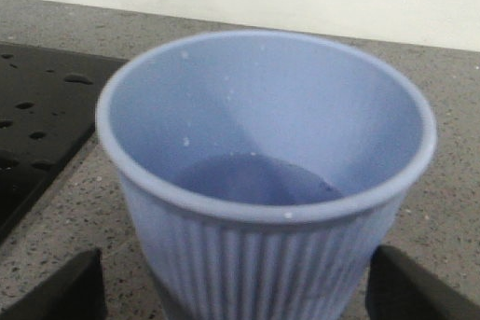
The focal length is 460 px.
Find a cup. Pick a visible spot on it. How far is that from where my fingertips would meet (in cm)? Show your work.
Where the fingertips would meet: at (243, 281), depth ≈ 11.7 cm
Cup: at (268, 150), depth ≈ 15.6 cm
Forward = object depth − fingertip depth = 15.6 − 11.7 = 3.9 cm
Right of the fingertips ≈ 0.9 cm
Down from the fingertips ≈ -3.4 cm
Distance = √(forward² + right² + down²) = √(3.9² + 0.9² + (-3.4)²) = 5.3 cm
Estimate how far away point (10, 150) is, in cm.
25.2
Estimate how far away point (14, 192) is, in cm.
22.8
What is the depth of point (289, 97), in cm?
14.6
